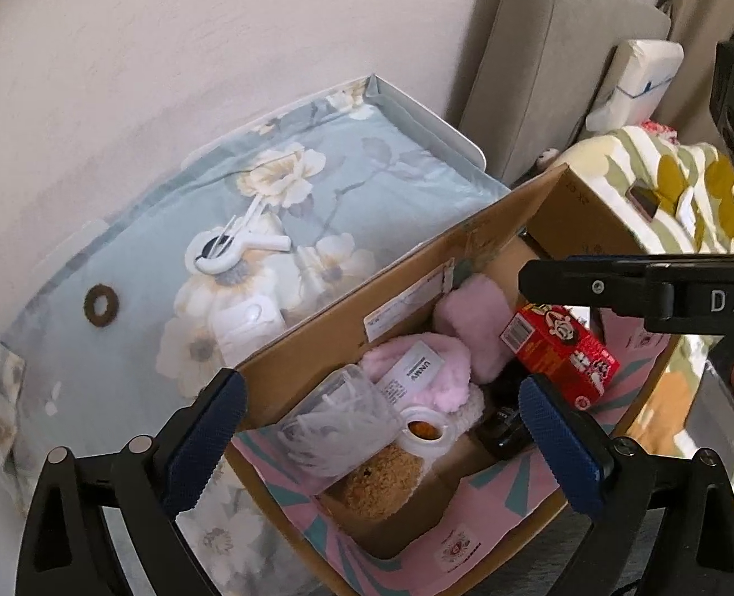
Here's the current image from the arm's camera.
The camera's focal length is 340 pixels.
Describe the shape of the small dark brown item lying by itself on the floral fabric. It is a ring with a hole in the middle.
Along the viewing direction, how far away is point <473, 180>? About 14.3in.
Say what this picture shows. A gripper is held over an open cardboard box of assorted small items, including fluffy pink things and a red packet, beside a pale blue floral fabric surface.
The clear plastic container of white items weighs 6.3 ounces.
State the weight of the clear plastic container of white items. 6.3 ounces
Checking: how far is the spot at <385, 481> from my camera right now? About 7.9in.
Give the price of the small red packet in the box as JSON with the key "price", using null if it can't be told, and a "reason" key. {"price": null, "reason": "The photo doesn't show what the packet cost."}
